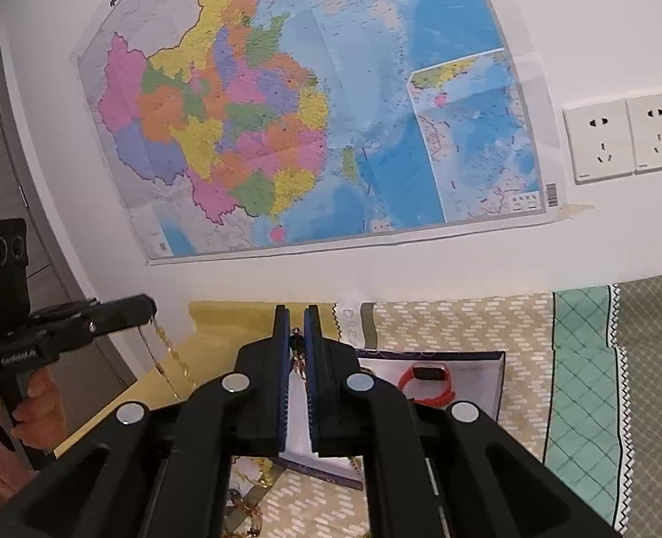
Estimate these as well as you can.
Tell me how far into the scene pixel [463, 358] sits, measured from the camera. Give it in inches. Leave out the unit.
15.2
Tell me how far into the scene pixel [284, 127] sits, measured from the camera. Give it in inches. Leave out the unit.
17.8
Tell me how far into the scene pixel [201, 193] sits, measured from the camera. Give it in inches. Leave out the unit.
23.9
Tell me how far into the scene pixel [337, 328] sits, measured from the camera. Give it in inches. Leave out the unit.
22.6
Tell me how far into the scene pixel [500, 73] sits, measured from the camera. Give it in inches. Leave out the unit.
11.6
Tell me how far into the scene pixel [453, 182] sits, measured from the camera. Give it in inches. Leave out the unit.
15.4
